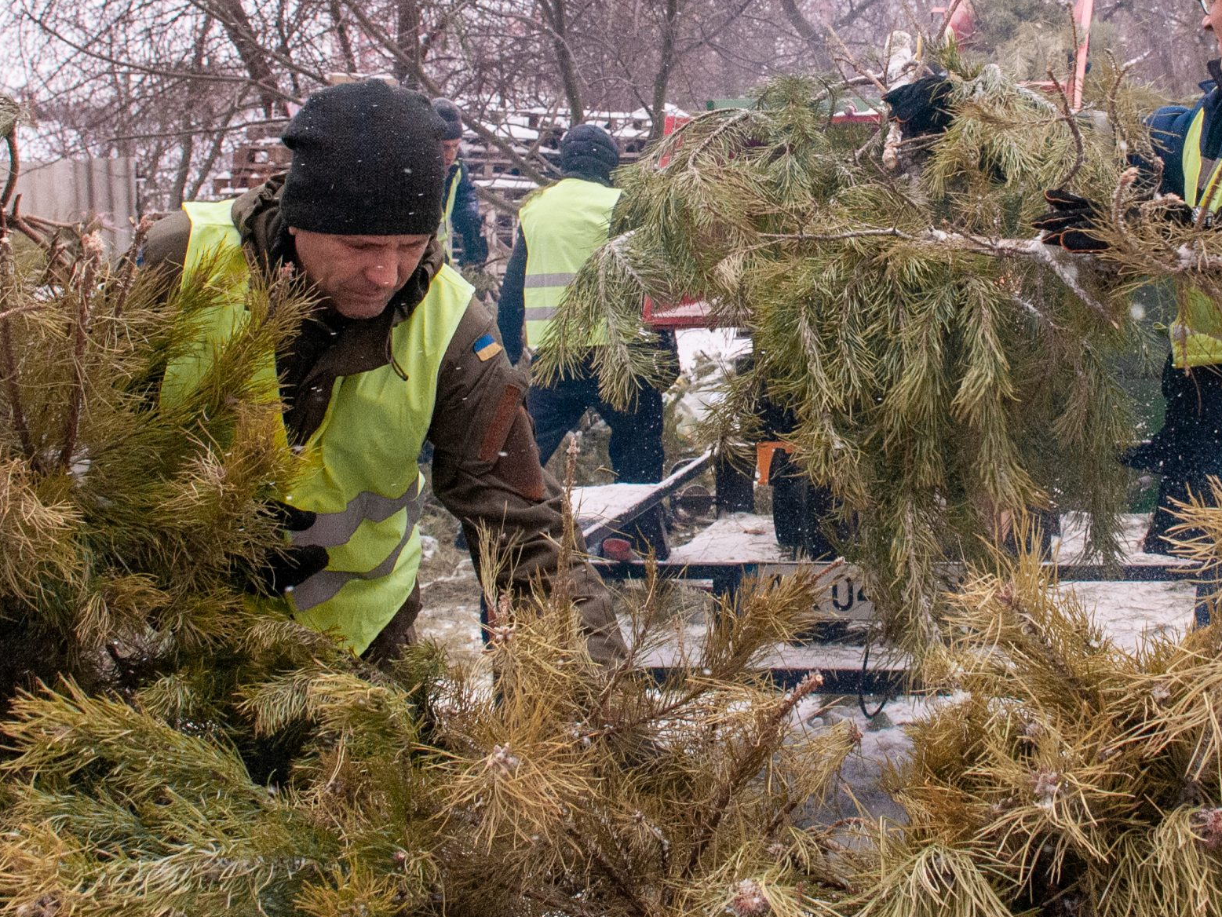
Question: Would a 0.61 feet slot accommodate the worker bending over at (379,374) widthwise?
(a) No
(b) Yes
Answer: a

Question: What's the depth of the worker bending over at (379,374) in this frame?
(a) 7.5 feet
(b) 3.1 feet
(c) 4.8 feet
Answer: a

